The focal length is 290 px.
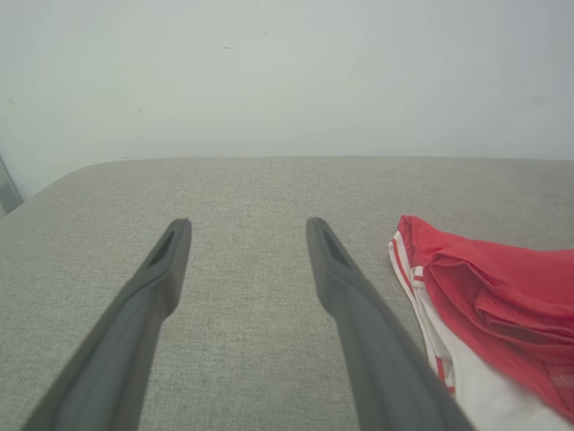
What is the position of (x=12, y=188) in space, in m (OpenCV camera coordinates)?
(-0.747, -0.071, 0.711)

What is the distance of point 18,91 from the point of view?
23.08 inches

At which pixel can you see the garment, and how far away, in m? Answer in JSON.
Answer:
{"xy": [530, 312], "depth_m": 0.183}

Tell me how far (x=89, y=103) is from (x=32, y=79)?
0.440 feet

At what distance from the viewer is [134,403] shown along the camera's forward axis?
0.194 ft

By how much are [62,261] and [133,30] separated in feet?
1.64

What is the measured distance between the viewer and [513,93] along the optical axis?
2.023 feet

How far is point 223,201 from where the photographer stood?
35.6 centimetres

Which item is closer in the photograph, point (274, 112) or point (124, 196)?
point (124, 196)

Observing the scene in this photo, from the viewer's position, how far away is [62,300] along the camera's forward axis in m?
0.23

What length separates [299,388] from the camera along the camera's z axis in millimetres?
189

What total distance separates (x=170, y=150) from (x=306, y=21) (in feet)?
1.31

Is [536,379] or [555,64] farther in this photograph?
[555,64]

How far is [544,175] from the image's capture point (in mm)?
434

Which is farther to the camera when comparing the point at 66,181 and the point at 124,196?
the point at 66,181

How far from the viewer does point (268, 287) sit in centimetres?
24.8

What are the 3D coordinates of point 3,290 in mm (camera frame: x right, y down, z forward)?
(-257, 69, 237)

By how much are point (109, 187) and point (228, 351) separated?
0.32m
